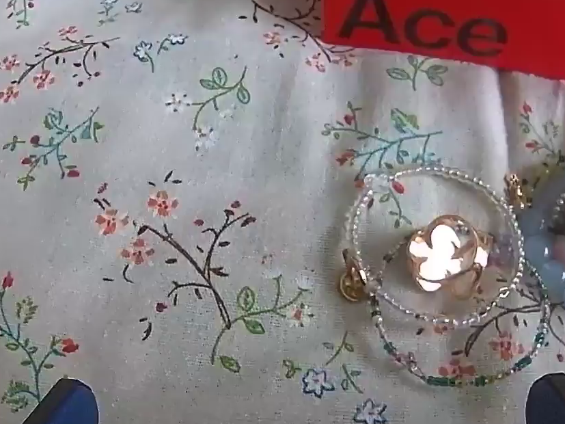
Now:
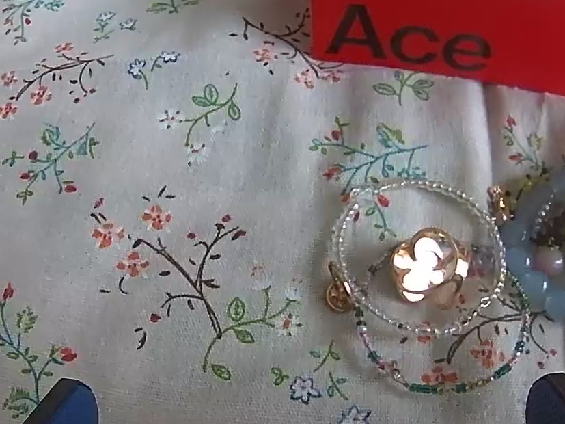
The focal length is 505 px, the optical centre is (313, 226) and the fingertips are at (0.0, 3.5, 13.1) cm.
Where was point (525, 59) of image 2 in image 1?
[541, 45]
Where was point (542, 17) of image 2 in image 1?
[558, 2]
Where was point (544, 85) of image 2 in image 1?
[560, 73]
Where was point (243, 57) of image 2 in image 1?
[253, 40]
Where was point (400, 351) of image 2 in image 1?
[416, 343]
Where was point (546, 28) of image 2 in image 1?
out of view
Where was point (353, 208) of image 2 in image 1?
[368, 194]
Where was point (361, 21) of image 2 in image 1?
[374, 4]
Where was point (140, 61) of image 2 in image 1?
[146, 44]
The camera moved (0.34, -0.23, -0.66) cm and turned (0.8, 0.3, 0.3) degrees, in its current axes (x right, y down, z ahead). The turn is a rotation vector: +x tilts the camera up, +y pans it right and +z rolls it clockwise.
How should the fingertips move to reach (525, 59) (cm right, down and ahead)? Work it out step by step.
In image 1: (541, 45)
Lens distortion: too large to triangulate
Depth by eye ≈ 19.9 cm
Right of the camera ≈ 9.3 cm
Down from the camera ≈ -7.3 cm
Offset = (right, down, depth) − fingertips = (9.3, -7.3, 19.9) − (0.0, 3.5, 13.1) = (9.3, -10.8, 6.8) cm
Between the fingers? no
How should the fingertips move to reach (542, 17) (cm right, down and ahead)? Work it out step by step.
In image 1: (558, 2)
Lens distortion: too large to triangulate
Depth by eye ≈ 17.7 cm
Right of the camera ≈ 9.3 cm
Down from the camera ≈ -8.5 cm
Offset = (right, down, depth) − fingertips = (9.3, -8.5, 17.7) − (0.0, 3.5, 13.1) = (9.3, -12.0, 4.6) cm
Between the fingers? no
